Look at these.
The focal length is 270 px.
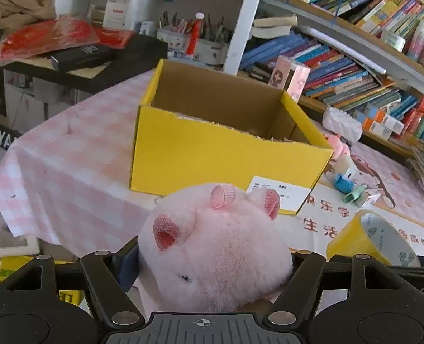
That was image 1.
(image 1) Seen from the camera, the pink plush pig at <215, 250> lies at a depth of 0.092 m.
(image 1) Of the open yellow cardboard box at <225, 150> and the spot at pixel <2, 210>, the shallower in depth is the open yellow cardboard box at <225, 150>.
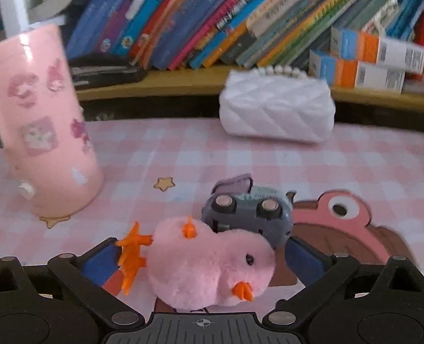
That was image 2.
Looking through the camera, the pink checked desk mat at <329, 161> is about 0.265 m away.
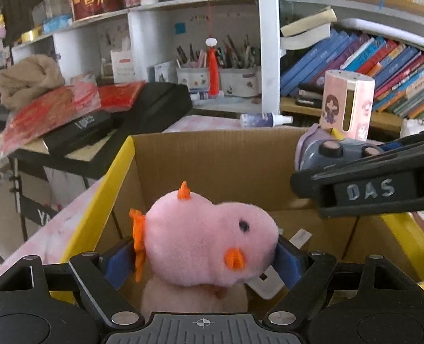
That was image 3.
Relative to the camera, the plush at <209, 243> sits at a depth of 0.116 m.
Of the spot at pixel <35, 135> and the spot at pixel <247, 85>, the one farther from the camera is the spot at pixel <247, 85>.
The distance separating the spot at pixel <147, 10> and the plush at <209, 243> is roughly 0.837 m.
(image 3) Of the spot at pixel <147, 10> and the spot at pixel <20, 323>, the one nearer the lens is the spot at pixel <20, 323>.
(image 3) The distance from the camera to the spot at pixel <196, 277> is 0.116 m.
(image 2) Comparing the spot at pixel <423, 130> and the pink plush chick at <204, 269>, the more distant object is the spot at pixel <423, 130>.
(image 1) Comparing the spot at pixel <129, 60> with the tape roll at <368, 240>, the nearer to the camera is the tape roll at <368, 240>.
